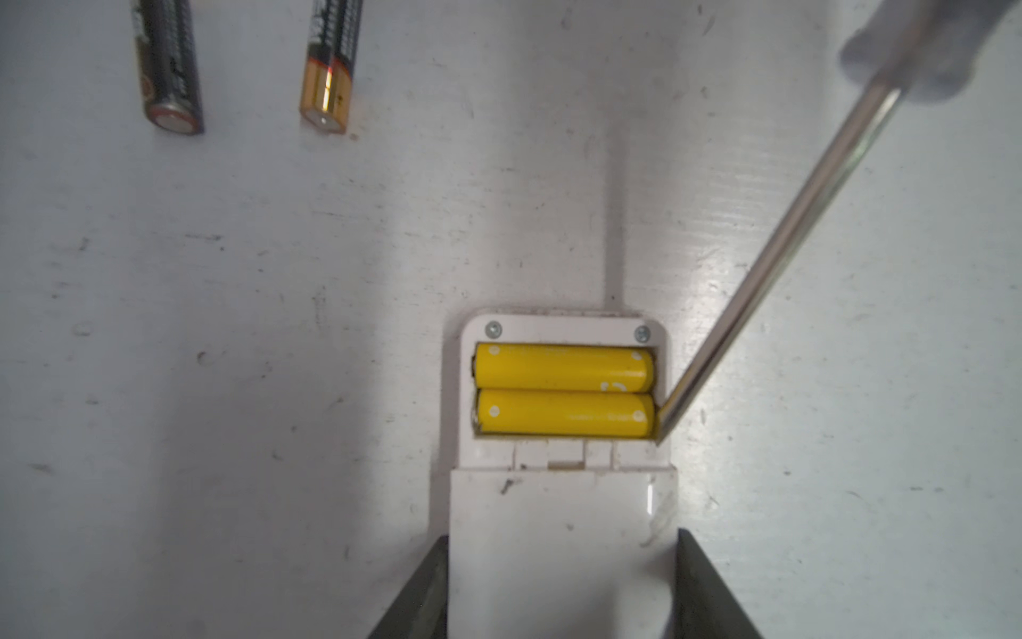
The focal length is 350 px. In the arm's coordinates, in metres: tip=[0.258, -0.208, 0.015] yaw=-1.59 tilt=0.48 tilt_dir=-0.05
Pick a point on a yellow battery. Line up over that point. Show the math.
Yellow battery: at (569, 414)
Going straight down, the gripper lands at: (547, 556)
Offset right in the image ≈ 0.004 m
Offset up in the image ≈ 0.038 m
Image right, in the arm's axes = (cos(yaw), sin(yaw)) = (cos(-1.59), sin(-1.59)) = (-0.019, -1.000)
Image up, in the arm's axes = (-sin(yaw), cos(yaw)) = (1.000, -0.019)
Move = offset right × image right + offset up × image up = 0.004 × (-0.019, -1.000) + 0.038 × (1.000, -0.019) = (0.038, -0.005) m
New position = tip + move = (0.258, -0.208) + (0.038, -0.005) = (0.296, -0.213) m
Distance to move = √(0.038² + (-0.005)²) = 0.038 m
Lined up already (within 0.02 m)? 0.038 ≥ 0.02, so no
